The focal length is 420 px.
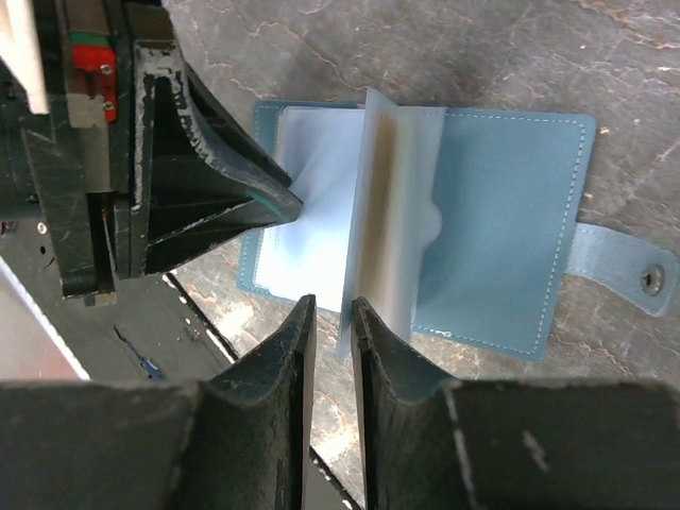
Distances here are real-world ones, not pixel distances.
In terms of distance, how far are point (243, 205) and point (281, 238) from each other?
44mm

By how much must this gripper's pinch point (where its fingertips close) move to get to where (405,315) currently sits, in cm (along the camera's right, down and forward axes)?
(3.5, 1.1, 5.3)

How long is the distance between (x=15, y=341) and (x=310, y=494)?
27.2 centimetres

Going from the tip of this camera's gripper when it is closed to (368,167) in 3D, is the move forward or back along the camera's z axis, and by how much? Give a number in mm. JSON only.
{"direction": "forward", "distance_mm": 29}

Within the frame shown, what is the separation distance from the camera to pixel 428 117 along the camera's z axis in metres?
0.19

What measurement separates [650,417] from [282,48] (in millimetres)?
221

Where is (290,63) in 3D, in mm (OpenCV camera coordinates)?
(-24, -98, 210)

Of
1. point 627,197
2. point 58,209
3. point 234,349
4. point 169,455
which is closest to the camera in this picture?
point 169,455

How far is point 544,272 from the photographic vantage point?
17.9 centimetres

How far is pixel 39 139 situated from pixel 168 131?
0.04 m

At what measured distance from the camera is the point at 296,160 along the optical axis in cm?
20.7

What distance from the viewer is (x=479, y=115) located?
0.592 feet

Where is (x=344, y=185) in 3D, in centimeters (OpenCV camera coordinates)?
(0.3, -3.4, 19.7)

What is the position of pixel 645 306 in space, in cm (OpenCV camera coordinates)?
(12.6, 2.1, 16.9)

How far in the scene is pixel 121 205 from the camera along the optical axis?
125mm

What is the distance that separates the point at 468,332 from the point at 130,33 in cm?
17.2

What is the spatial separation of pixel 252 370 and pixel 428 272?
0.13 meters

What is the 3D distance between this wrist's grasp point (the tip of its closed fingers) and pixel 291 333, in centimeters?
4.3

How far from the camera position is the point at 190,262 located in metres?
0.26

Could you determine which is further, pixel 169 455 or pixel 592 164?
pixel 592 164

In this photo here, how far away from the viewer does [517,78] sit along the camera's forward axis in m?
0.17

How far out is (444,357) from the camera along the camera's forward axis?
0.674ft

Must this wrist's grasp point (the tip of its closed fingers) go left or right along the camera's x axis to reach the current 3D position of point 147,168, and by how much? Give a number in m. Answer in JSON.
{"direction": "left", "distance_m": 0.051}

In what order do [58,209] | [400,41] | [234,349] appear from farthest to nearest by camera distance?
1. [234,349]
2. [400,41]
3. [58,209]

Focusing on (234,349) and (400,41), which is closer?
(400,41)

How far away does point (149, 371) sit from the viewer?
28.4 centimetres

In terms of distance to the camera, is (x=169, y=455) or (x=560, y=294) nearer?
(x=169, y=455)
